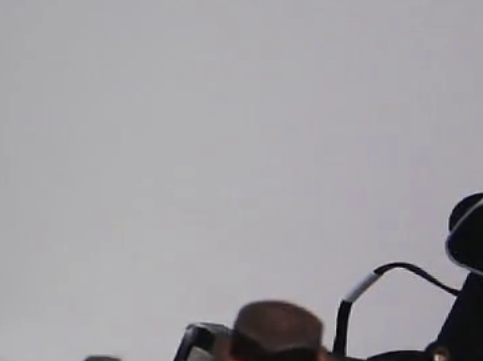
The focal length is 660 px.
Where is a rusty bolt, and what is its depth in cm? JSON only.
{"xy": [278, 335], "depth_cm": 9.4}
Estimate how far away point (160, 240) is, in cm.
64.9
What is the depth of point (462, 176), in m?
0.542
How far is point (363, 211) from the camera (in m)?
0.577
